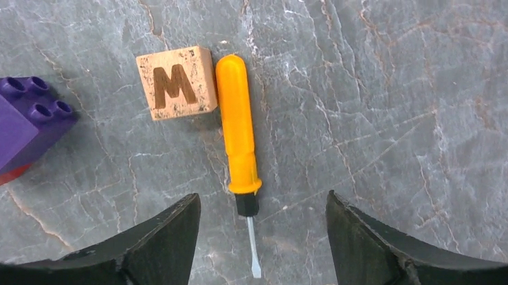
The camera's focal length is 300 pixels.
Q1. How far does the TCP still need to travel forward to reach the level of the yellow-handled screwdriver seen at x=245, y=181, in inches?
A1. About 0.7 in.

